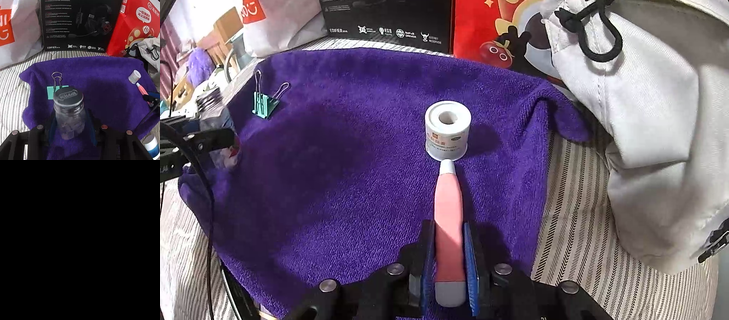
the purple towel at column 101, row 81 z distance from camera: 20.7 cm
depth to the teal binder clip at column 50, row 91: 15.3 cm
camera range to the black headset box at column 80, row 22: 19.6 cm
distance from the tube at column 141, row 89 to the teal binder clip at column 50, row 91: 24.5 cm
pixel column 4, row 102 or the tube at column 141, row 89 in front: Pixel column 4, row 102
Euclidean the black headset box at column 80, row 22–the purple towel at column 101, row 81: 16.7 cm
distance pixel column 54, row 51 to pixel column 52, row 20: 10.4 cm
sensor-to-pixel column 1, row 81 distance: 16.5 cm
